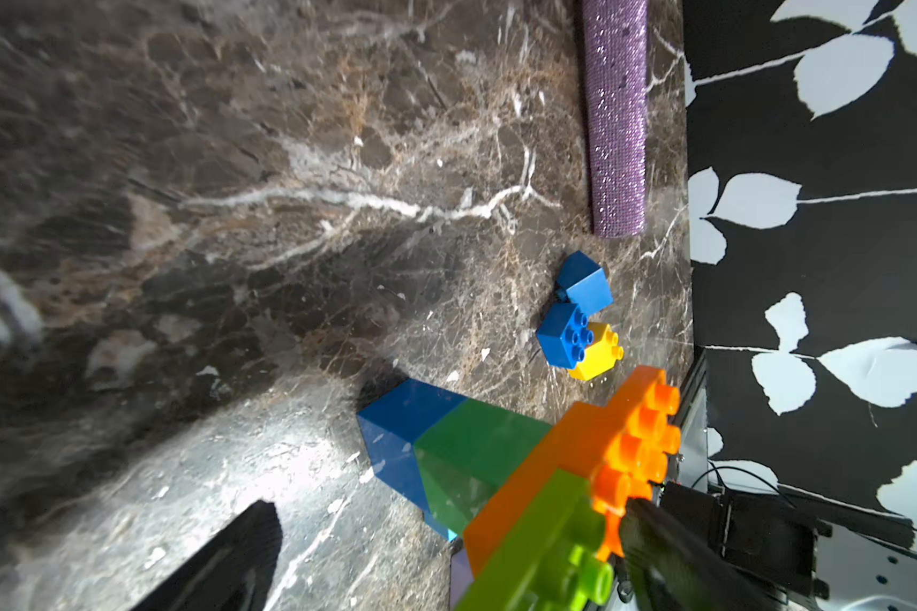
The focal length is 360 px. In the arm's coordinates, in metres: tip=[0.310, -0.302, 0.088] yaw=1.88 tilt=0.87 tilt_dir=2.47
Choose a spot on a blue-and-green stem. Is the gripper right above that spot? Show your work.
Blue-and-green stem: pixel (439, 442)
Going straight down, the gripper lands at: (444, 513)
Error right in the image ~ 0.022 m
Error up in the image ~ 0.006 m
Image right, in the arm's axes = (cos(yaw), sin(yaw)) = (cos(1.88), sin(1.88)) = (-0.304, 0.953)
Image up, in the arm's axes = (-sin(yaw), cos(yaw)) = (-0.953, -0.304)
Move = error right * image right + error up * image up = 0.022 * (-0.304, 0.953) + 0.006 * (-0.953, -0.304) = (-0.012, 0.019) m
Target = tip + move = (0.310, -0.302) + (-0.012, 0.019) = (0.298, -0.283) m
Length of the move = sqrt((-0.012)**2 + 0.019**2) = 0.022 m
Lined up (within 0.02 m)? 0.022 >= 0.02, so no
